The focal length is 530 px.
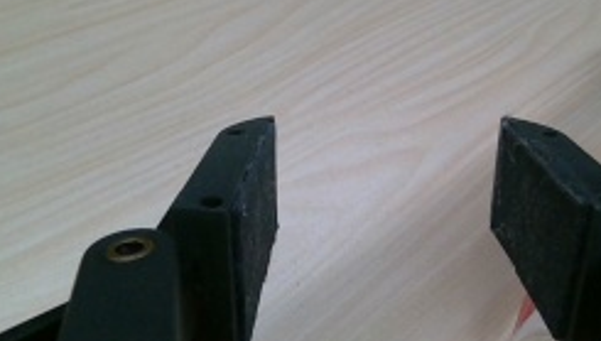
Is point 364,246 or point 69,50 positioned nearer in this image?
point 364,246

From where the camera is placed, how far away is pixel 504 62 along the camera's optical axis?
0.303m

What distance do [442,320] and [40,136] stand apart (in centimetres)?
19.1

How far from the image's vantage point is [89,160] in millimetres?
241

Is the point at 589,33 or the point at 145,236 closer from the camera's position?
the point at 145,236

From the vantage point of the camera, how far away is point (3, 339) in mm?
71

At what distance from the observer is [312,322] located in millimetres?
203

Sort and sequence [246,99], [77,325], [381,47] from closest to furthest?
[77,325], [246,99], [381,47]

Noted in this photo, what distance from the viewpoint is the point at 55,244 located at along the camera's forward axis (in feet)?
0.709

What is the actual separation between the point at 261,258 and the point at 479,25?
0.276m

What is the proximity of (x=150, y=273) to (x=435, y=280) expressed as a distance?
16.6cm

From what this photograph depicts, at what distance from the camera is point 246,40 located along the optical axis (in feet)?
0.974

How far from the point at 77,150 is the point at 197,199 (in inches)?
7.15

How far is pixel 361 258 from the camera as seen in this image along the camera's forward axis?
0.723ft

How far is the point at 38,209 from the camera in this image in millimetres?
225

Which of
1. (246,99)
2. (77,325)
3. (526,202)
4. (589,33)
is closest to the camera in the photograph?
(77,325)

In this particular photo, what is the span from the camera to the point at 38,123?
0.825 ft

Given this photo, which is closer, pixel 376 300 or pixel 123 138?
pixel 376 300

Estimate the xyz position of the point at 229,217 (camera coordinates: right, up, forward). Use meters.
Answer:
(-0.010, -0.007, 0.080)

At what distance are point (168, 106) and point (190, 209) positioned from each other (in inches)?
7.58

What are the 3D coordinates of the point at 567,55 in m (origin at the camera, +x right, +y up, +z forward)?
(0.165, 0.071, 0.312)

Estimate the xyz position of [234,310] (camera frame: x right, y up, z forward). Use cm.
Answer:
(-1.0, -2.2, 8.4)

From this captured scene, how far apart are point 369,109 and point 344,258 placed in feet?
0.286
